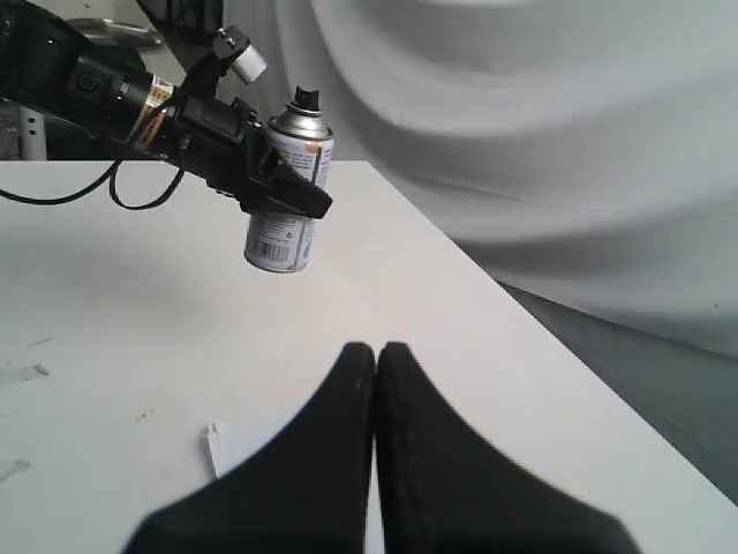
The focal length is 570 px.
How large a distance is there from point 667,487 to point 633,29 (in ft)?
2.223

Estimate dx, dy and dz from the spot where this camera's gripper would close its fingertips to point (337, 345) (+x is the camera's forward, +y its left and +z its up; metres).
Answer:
(0.567, 0.039, -0.078)

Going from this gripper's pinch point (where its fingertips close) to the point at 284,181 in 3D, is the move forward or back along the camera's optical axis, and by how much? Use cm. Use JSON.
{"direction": "forward", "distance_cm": 35.7}

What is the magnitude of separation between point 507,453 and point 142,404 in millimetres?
377

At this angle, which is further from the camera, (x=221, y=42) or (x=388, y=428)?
(x=221, y=42)

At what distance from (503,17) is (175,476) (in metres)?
0.998

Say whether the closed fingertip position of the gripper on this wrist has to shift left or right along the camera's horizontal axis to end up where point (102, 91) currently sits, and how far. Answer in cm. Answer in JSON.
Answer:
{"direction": "left", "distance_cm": 19.4}

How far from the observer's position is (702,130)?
841 millimetres

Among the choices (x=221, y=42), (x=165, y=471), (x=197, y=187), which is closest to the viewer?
(x=221, y=42)

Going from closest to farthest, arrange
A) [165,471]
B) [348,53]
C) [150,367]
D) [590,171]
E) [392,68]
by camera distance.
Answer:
1. [165,471]
2. [150,367]
3. [590,171]
4. [392,68]
5. [348,53]

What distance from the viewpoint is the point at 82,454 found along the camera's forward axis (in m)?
0.499

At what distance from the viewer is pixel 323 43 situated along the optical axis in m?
1.633

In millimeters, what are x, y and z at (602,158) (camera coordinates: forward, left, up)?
(981, -402, 163)

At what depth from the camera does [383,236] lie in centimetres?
93.5

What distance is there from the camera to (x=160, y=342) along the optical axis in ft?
2.063

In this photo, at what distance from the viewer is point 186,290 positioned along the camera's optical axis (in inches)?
28.05

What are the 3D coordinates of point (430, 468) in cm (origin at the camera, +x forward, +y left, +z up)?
(7.0, -0.8, -2.6)

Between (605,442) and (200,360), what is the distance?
1.530ft

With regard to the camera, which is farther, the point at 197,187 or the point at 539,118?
the point at 539,118

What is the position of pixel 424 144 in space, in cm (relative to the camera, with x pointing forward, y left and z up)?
(134.9, -13.5, 25.8)

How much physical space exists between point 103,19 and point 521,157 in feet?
4.241

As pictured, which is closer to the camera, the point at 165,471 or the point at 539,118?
the point at 165,471

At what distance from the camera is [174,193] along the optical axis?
900 millimetres

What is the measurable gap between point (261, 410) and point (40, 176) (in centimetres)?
54.4

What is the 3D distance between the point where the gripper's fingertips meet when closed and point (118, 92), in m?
0.382

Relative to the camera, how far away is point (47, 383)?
1.809ft

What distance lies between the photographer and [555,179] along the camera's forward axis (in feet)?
3.525
